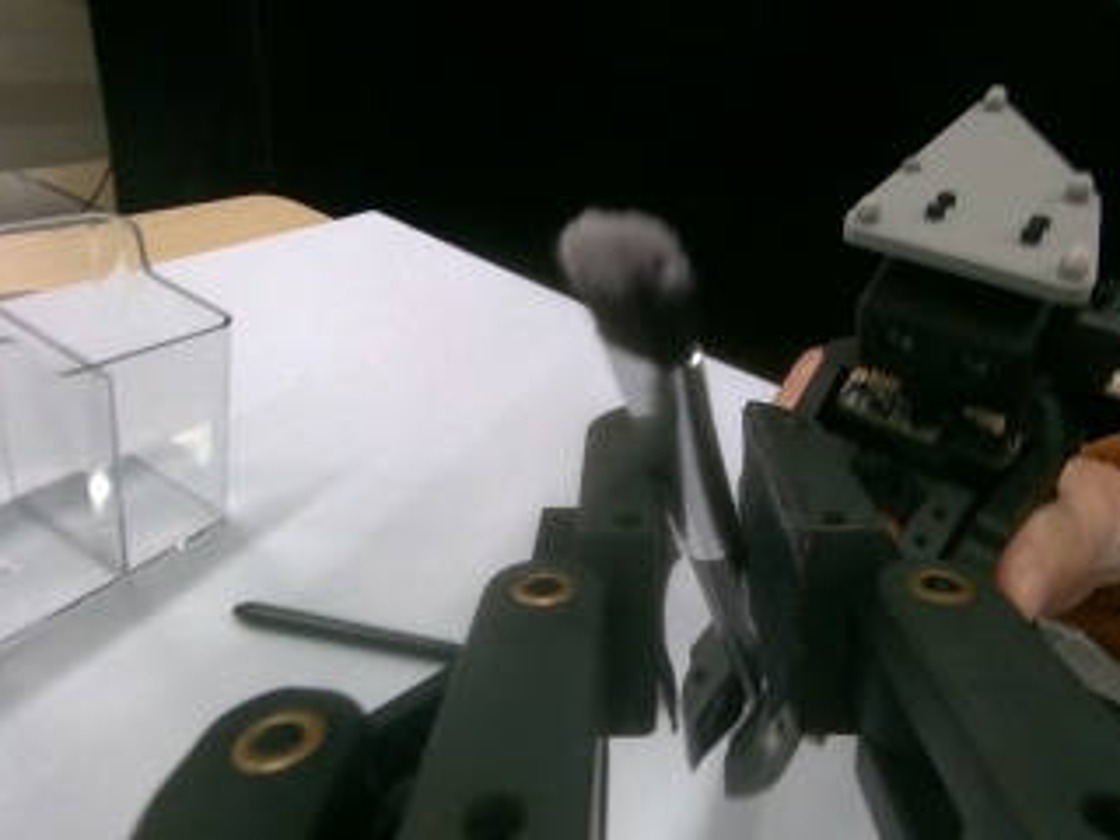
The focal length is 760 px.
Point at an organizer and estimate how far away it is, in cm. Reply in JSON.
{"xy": [57, 386], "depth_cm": 19.9}
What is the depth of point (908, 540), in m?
0.184
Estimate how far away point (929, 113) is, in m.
0.858
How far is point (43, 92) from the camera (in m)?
1.350
